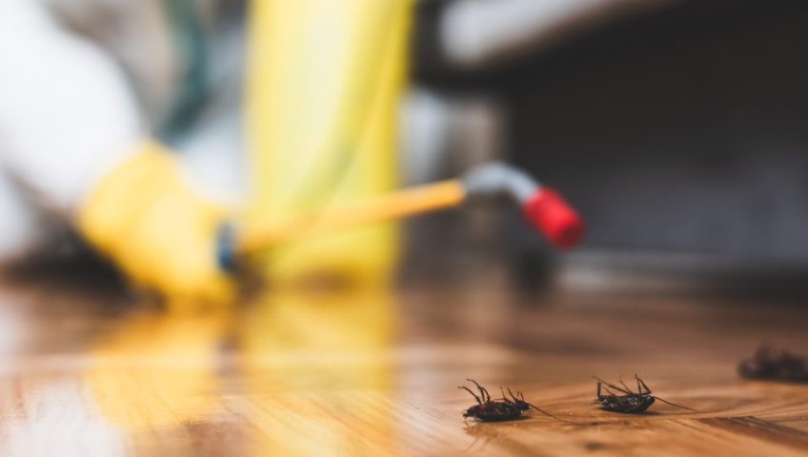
The surface at [112, 0] lies at roughly 1.34 m from the camera.
The yellow glove lies at roughly 1.02 m from the camera.
The dead cockroach seen at [628, 397] lies at roughly 0.57 m from the camera.
The spray wand lies at roughly 0.94 m from the camera.
The surface at [786, 140] lies at roughly 0.99 m from the camera.
The surface at [267, 153] lies at roughly 1.19 m from the camera.
The range from the camera to the surface at [656, 129] is 1.11 m.
The dead cockroach seen at [628, 397] and the spray wand seen at [414, 205] sit about 0.39 m from each other.
